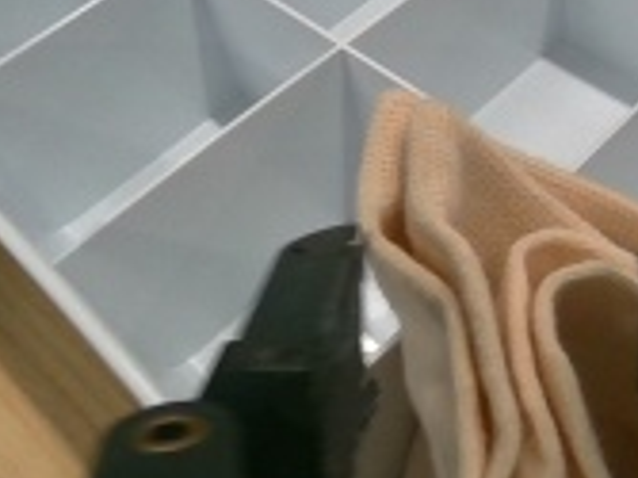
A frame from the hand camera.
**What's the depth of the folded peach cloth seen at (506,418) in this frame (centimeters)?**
Roughly 9.6 centimeters.

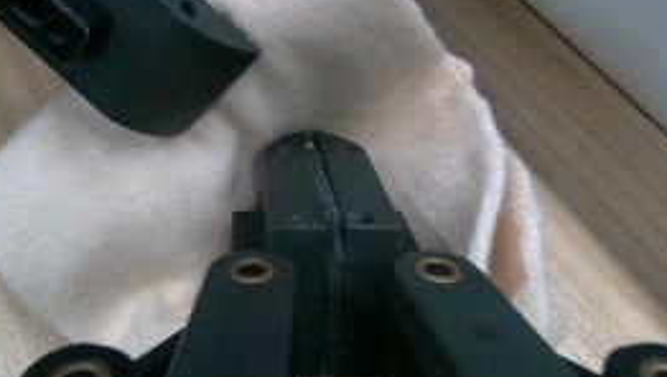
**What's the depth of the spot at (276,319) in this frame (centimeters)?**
Roughly 5.8 centimeters.

